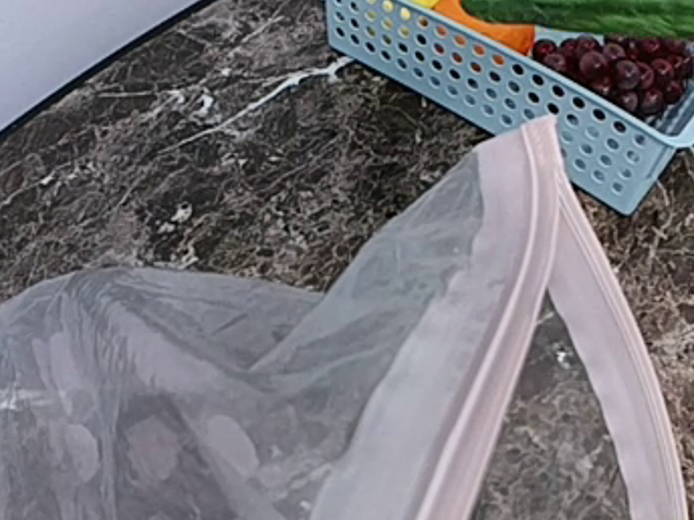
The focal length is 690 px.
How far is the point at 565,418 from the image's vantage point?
36.1 centimetres

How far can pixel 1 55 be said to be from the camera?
47.3cm

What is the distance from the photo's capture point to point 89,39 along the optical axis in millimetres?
535

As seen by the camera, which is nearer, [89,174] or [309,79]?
[89,174]

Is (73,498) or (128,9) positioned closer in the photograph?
(73,498)

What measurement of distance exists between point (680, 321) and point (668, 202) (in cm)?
10.0

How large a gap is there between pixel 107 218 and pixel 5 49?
17.8 centimetres

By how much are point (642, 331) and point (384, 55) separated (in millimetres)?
269

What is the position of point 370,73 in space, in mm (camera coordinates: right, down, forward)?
(18, -144, 523)

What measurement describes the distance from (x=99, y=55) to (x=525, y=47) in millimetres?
347

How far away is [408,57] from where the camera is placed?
1.585 ft

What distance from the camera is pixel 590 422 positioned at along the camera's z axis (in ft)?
1.179

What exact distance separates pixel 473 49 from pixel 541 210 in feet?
1.130

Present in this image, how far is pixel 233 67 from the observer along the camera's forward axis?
20.67 inches

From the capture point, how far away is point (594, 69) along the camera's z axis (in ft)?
1.459

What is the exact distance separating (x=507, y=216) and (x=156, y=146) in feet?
1.300

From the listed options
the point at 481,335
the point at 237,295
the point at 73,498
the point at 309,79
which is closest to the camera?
the point at 481,335

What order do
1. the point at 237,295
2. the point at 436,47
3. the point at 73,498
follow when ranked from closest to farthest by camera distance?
the point at 73,498 → the point at 237,295 → the point at 436,47

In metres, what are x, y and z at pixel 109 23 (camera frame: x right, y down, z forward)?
(-0.199, -0.205, 0.544)

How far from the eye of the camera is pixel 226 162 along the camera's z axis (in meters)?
0.465

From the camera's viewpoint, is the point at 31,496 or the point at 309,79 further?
the point at 309,79

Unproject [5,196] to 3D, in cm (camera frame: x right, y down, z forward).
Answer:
(-24.0, -5.0, 44.8)

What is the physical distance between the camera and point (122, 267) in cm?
41.2
